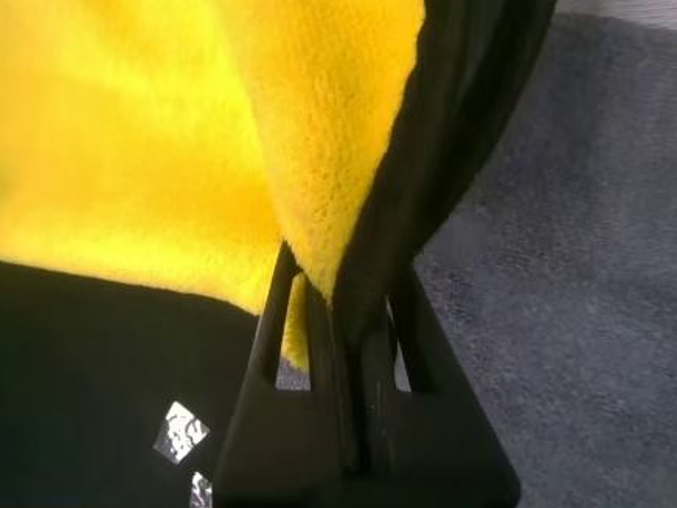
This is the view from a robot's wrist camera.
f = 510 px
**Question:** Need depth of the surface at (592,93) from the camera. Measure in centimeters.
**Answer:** 16.5cm

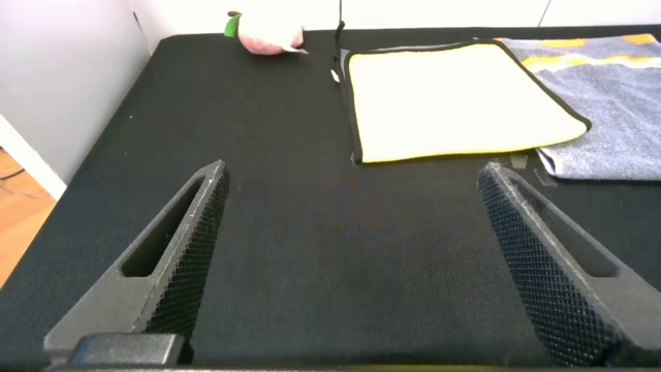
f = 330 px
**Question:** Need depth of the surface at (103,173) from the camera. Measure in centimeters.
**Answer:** 41.5cm

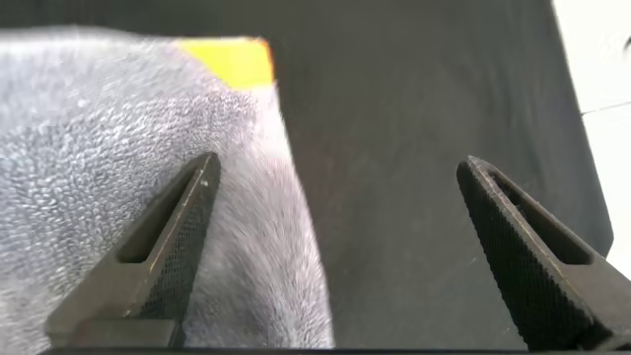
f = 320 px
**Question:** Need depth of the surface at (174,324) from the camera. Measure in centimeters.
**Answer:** 5.9cm

